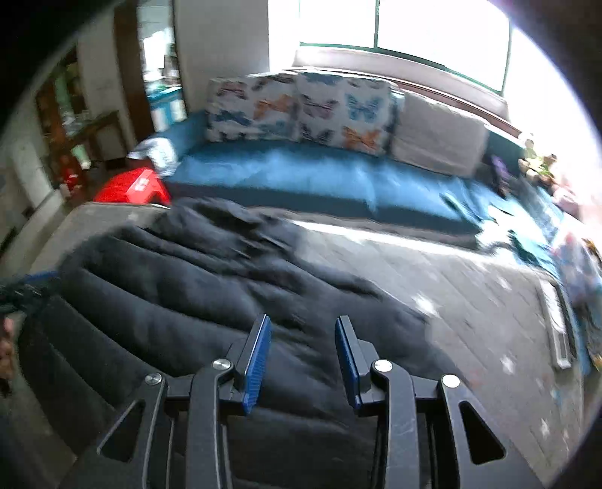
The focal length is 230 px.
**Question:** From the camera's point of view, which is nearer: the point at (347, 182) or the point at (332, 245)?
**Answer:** The point at (332, 245).

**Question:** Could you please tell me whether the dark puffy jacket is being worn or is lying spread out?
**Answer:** Lying spread out

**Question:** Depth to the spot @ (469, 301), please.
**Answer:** 21.7 centimeters.

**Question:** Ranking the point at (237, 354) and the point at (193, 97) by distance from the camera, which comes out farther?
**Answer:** The point at (193, 97).

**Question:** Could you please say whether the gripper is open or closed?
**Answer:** Open

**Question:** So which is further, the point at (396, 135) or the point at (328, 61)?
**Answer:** The point at (328, 61).

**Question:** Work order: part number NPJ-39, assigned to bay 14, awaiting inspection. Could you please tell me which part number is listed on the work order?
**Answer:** The part number listed is NPJ-39.

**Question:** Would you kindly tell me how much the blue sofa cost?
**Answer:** I can't tell the sofa's price from a photo.

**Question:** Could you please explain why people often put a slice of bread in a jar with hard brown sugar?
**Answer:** The sugar absorbs moisture from the bread and becomes soft again.

